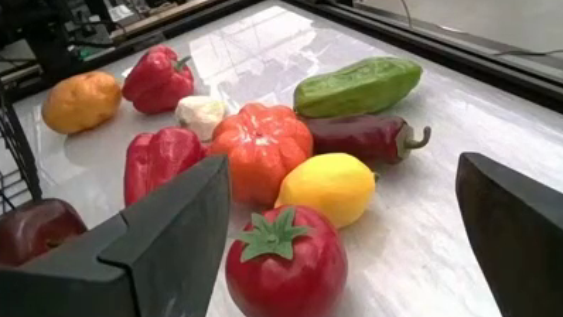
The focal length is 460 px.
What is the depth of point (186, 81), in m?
0.550
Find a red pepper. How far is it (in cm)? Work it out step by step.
Pixel: (159, 85)
Opposite edges: (135, 106), (182, 59)
Apparent size = √((182 - 135)² + (106 - 59)²) = 66 px
True size ≈ 7.8 cm
Distance = focal length × true size / apparent size = 460 × 7.8 / 66 = 54.4 cm
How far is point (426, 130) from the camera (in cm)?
34.5
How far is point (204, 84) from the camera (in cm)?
60.1
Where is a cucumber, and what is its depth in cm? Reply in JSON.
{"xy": [362, 88], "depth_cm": 42.3}
